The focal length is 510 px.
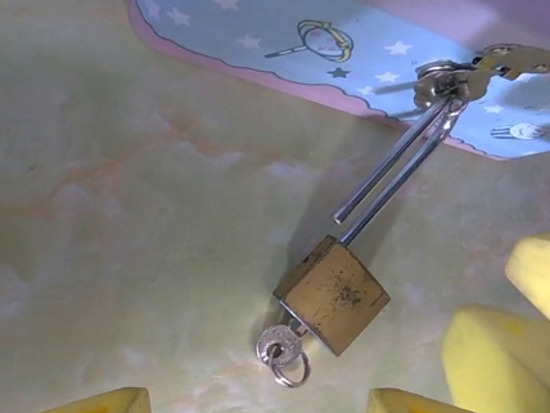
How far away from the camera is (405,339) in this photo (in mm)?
185

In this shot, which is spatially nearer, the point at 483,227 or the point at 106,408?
the point at 106,408

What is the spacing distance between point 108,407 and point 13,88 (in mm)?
90

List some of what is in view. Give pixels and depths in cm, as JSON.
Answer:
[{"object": "pale blue cartoon tin", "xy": [265, 5], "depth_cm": 11.9}, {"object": "key", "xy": [282, 346], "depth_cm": 16.0}, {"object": "small brass padlock", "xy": [332, 293], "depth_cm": 15.3}]

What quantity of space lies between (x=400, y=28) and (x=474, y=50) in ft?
0.066

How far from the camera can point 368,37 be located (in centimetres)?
12.9

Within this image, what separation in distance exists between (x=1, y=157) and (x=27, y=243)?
0.90 inches

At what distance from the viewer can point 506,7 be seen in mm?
110

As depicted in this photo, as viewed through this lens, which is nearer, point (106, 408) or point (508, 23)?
point (106, 408)

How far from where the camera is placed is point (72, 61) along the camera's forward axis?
0.136 m

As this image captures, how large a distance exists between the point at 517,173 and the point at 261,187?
0.417 ft

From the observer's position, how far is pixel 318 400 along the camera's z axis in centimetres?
16.4

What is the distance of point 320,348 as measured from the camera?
16.7 cm

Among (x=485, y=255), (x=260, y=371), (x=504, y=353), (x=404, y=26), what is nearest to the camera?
(x=504, y=353)

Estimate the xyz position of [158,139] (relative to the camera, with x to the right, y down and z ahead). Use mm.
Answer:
(-34, -19, 146)

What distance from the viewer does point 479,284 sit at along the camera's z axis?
0.679ft

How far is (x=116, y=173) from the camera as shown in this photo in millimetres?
139

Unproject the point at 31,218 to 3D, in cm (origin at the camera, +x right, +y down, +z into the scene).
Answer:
(-6.3, 0.3, 12.7)
